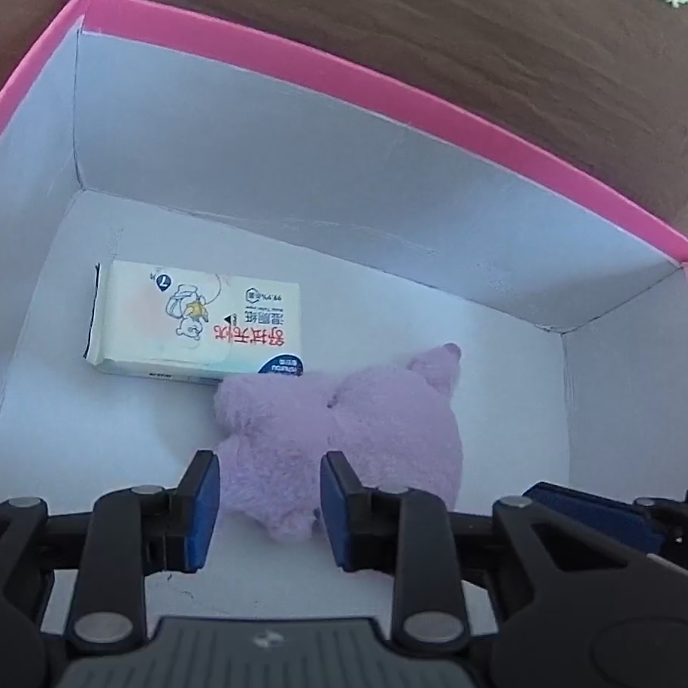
Operator: Set the gripper width for the white tissue pack: how wide is it in millimeters?
Robot: About 42 millimetres.
Operator: Camera distance of the pink box in millimeters?
Robot: About 202 millimetres.
Operator: How long is the white tissue pack in reality in millimeters?
Robot: About 80 millimetres.
